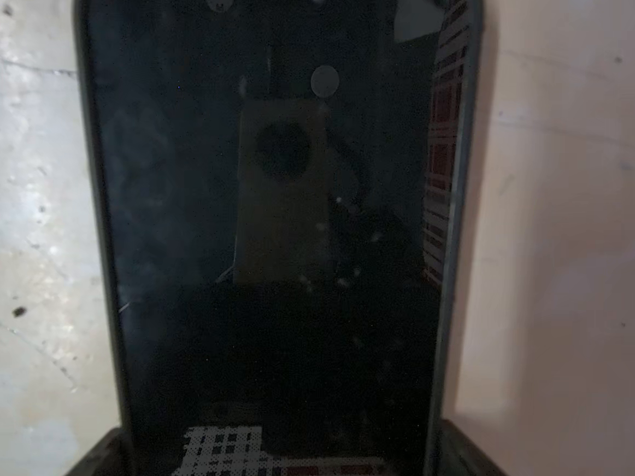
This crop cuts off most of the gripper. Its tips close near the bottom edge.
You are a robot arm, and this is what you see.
1. Within 4 cm, is the end effector aimed at the black phone located at column 277, row 56? Answer yes or no.
No
2. In the approach direction, what's the distance between the fingertips and the black phone located at column 277, row 56? Answer in a sentence.
I'd say 2.0 cm.
